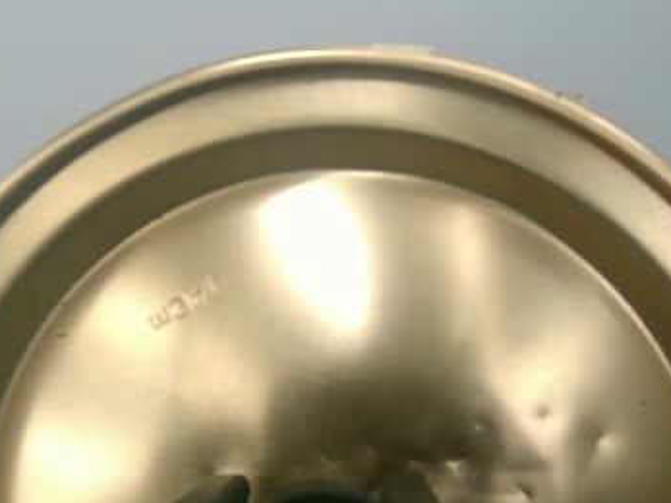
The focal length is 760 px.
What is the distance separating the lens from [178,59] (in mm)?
449

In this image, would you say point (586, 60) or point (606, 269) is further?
point (586, 60)

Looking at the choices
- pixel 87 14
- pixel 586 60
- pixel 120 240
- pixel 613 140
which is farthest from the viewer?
pixel 586 60

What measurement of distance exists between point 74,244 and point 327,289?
0.153 feet

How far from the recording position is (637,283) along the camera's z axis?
0.126m

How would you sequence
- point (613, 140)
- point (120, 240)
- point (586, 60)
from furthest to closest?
point (586, 60) → point (120, 240) → point (613, 140)

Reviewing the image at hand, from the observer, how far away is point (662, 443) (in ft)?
0.416

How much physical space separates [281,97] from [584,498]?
8.8 centimetres

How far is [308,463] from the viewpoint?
13.4 centimetres

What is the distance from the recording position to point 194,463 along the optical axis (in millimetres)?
137

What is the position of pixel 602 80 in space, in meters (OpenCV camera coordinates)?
(0.175, -0.112, 0.492)

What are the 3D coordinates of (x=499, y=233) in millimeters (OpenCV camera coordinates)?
(29, -3, 133)

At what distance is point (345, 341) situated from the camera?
13.5 cm

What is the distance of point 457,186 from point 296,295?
35 millimetres

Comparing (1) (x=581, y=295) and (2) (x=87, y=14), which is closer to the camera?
(1) (x=581, y=295)

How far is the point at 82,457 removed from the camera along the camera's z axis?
5.53 inches

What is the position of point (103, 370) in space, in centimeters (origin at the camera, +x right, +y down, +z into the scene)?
(-4.3, 2.2, 14.2)

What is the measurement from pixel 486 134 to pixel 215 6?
35.5cm

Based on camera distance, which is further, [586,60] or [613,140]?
[586,60]

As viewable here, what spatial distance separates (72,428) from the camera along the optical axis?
5.57 inches

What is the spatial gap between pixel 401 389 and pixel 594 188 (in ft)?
0.159

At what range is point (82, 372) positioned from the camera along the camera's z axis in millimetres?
142
